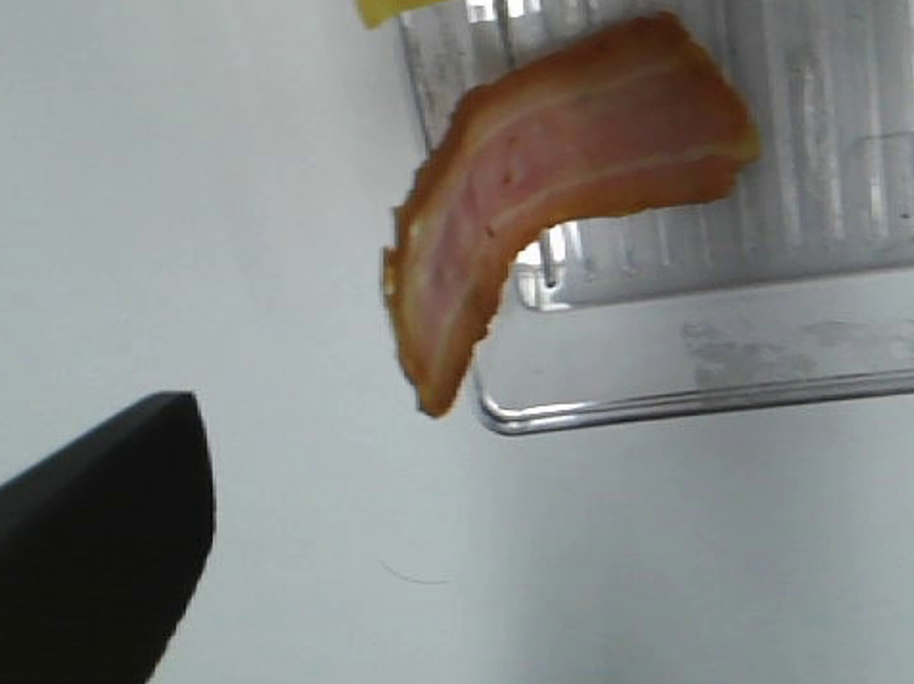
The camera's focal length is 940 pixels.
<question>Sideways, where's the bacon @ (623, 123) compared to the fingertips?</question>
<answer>right 1.1 cm</answer>
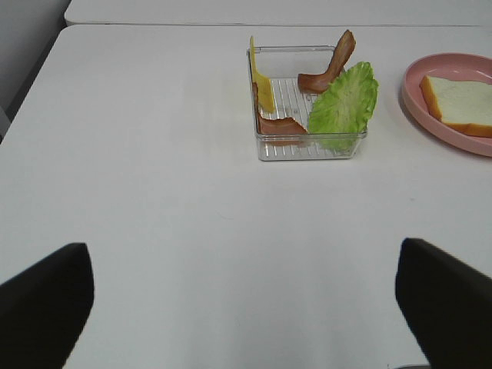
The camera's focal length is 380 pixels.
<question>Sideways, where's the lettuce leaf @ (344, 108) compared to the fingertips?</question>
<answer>right 13.5 cm</answer>
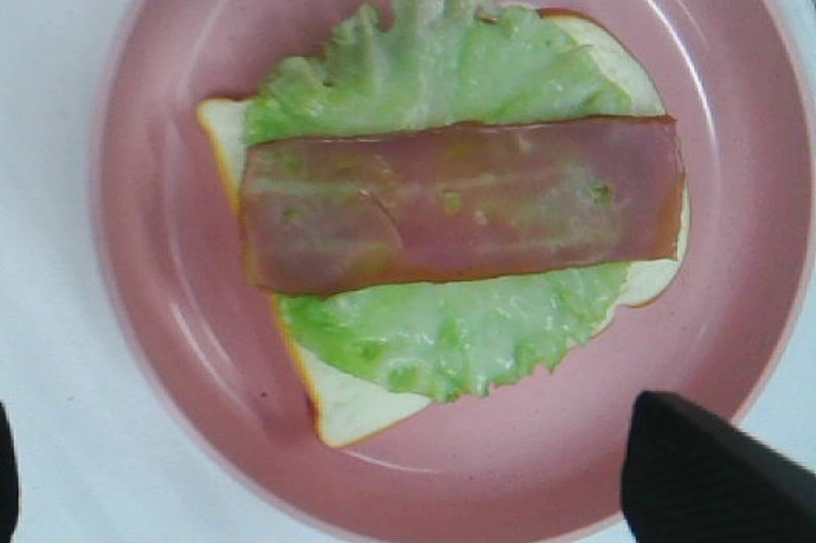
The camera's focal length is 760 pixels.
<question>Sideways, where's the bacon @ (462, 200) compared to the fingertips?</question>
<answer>right 4.1 cm</answer>
